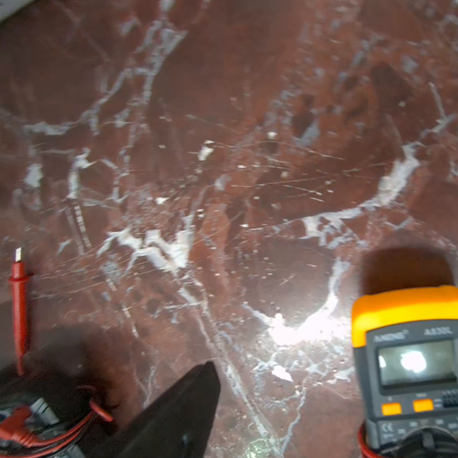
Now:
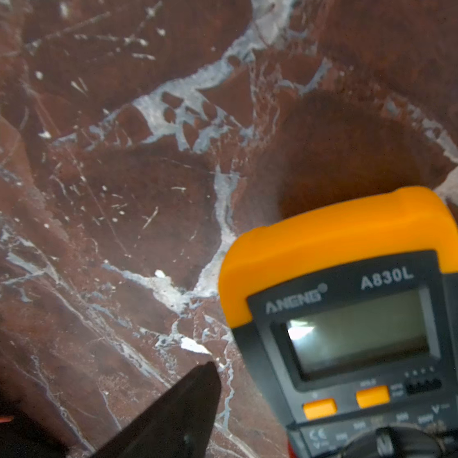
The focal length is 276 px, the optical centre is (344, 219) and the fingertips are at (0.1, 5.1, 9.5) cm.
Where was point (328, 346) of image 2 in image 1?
[401, 369]
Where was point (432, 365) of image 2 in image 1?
out of view
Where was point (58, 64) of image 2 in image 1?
[269, 195]
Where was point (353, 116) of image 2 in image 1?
[420, 244]
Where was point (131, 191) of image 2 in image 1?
[281, 262]
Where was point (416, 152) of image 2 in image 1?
[452, 266]
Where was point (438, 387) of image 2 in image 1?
out of view
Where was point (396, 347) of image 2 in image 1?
[439, 376]
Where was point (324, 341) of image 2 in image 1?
[399, 365]
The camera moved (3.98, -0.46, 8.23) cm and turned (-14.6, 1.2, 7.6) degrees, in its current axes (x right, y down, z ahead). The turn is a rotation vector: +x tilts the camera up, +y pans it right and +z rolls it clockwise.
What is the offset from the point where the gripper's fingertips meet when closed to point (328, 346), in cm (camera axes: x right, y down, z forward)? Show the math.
Same point in image 1: (401, 369)
Lens distortion: small
With the camera's turn undone = (401, 369) rotated by (14.6, -1.2, -7.6) degrees = (403, 280)
Parallax in x = 403 - 328 = 75 px
Pixels from centre = 403 - 344 = 59 px
Depth = (focal length * move right - pixels from centre * move ahead) / parallax = (276 * 3.98 - 59 * 8.23) / 75 = (1098.48 - 485.57) / 75 = 612.91 / 75 = 8.2 cm
Right of the camera: about -0.5 cm
Down from the camera: about 3.5 cm
Offset = (right, down, depth) - fingertips = (-0.5, 3.5, 8.2) - (0.1, 5.1, 9.5) = (-0.6, -1.6, -1.3) cm
Between the fingers? no
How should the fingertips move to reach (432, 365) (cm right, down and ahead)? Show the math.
Same point in image 1: out of view, so can't triangulate
Estimated depth: about 8.5 cm
Right of the camera: about 2.7 cm
Down from the camera: about 4.2 cm
Offset = (right, down, depth) - fingertips = (2.7, 4.2, 8.5) - (0.1, 5.1, 9.5) = (2.6, -0.9, -1.0) cm
Between the fingers? maybe
